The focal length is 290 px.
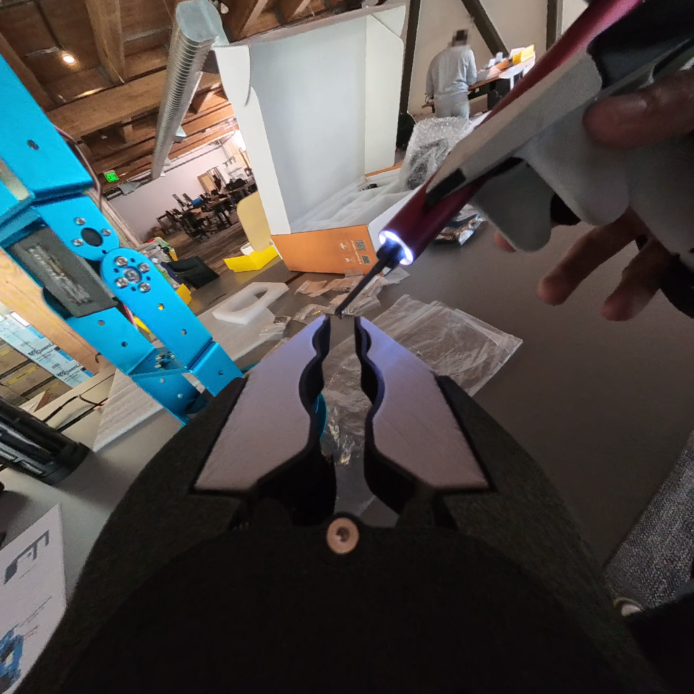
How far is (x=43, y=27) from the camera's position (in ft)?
11.798

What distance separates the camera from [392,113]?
2.038ft

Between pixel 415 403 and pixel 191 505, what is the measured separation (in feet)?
0.196

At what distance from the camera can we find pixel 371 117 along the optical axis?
64.5 centimetres

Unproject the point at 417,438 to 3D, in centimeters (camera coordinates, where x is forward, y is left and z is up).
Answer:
(7.4, -1.8, -2.3)

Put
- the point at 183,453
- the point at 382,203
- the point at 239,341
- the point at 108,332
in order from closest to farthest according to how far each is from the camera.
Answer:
the point at 183,453 < the point at 108,332 < the point at 239,341 < the point at 382,203

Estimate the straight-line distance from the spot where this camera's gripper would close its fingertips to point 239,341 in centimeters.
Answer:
37.6

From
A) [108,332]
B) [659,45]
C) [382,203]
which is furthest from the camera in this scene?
[382,203]

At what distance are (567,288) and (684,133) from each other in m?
0.069

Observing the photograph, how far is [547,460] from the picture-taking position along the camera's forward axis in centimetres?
19.3

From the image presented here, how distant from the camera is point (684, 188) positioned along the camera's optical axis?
127mm

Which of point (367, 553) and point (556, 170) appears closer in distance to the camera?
point (367, 553)

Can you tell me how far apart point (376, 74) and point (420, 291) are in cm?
50.4

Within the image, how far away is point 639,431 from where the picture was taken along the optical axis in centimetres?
18.5

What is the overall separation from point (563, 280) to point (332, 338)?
275 millimetres

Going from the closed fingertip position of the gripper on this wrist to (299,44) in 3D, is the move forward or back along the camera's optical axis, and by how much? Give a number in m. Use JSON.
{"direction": "forward", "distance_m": 0.301}

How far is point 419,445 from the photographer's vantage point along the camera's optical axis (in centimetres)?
7.2

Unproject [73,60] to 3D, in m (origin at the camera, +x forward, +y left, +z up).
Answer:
(4.053, 3.801, 3.992)

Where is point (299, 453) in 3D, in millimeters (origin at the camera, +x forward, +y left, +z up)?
(70, 11, -26)

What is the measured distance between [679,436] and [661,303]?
136 millimetres

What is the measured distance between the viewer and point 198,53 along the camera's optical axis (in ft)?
11.534

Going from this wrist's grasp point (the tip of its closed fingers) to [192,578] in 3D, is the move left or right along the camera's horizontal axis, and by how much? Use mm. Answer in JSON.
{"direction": "left", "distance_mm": 24}

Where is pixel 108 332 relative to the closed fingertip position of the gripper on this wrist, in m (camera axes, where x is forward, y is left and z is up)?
(0.021, 0.142, -0.006)

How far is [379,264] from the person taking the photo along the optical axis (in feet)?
0.418

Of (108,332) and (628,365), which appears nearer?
(108,332)

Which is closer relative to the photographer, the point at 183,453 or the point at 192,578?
the point at 192,578

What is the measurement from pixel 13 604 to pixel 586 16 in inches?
22.60
